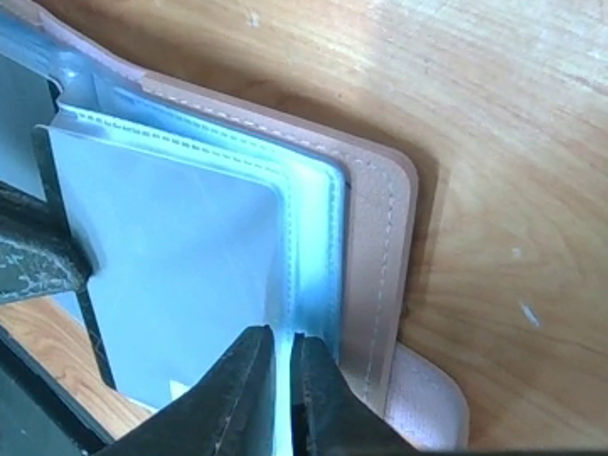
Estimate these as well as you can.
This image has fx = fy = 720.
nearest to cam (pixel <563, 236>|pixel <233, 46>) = pixel <563, 236>
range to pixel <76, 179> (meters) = 0.151
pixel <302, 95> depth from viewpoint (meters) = 0.131
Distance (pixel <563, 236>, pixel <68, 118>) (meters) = 0.097
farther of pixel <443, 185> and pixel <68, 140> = pixel <68, 140>
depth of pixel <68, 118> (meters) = 0.146
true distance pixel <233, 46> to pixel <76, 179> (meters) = 0.043
